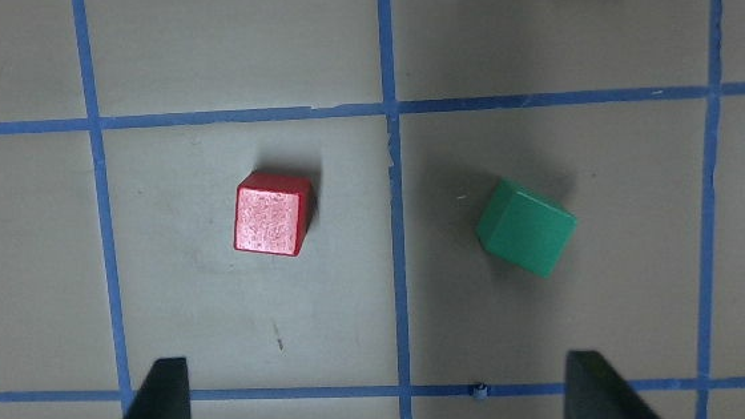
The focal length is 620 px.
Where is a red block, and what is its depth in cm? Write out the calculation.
Location: (272, 209)
Edges: (267, 253), (276, 175)
Size in the image = sqrt((276 - 267)**2 + (253 - 175)**2) = 79 px
True size ~ 6.3 cm
Distance from the camera = focal length * true size / size in the image = 620 * 6.3 / 79 = 49.4 cm
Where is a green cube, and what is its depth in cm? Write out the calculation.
Location: (526, 229)
Edges: (485, 209), (563, 247)
Size in the image = sqrt((563 - 485)**2 + (247 - 209)**2) = 87 px
True size ~ 6.1 cm
Distance from the camera = focal length * true size / size in the image = 620 * 6.1 / 87 = 43.5 cm
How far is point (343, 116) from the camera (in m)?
0.488
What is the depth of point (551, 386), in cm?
51.1
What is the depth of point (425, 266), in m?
0.502
